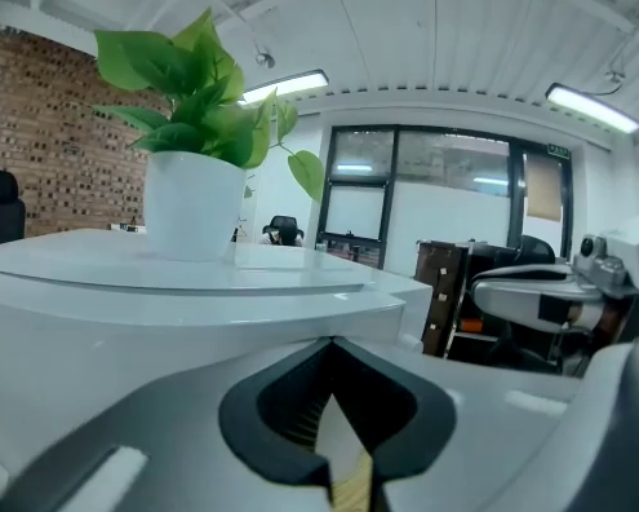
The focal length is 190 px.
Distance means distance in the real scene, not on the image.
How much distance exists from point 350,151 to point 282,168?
105.3 centimetres

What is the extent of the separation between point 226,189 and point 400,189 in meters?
2.629

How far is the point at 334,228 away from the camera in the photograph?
9.103 feet

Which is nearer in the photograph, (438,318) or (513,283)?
(513,283)

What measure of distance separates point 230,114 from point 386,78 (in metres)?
2.664

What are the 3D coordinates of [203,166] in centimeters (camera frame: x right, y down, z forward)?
(-9.0, -6.7, 13.0)

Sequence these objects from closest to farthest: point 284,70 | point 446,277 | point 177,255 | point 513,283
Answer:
point 513,283 → point 177,255 → point 446,277 → point 284,70

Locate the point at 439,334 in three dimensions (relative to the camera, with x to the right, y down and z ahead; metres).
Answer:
(0.800, 0.542, 1.131)

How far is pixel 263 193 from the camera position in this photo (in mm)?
2909

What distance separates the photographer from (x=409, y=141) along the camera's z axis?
2245 millimetres

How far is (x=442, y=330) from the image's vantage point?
3.686 feet

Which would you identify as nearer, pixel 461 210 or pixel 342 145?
pixel 461 210

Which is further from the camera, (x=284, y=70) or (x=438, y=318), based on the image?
(x=284, y=70)

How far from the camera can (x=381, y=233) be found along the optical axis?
2472mm

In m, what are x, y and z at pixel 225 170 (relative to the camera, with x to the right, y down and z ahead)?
(-0.077, -0.068, 0.143)

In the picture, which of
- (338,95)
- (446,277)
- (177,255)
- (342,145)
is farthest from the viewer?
(342,145)

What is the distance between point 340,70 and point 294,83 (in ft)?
2.183

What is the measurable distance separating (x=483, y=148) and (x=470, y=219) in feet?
3.317

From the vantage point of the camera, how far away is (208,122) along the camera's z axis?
5.09 inches

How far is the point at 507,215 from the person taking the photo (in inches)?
70.46

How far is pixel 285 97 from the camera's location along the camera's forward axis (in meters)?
2.398

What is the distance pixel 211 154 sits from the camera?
0.152 metres

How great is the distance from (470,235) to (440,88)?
1884mm
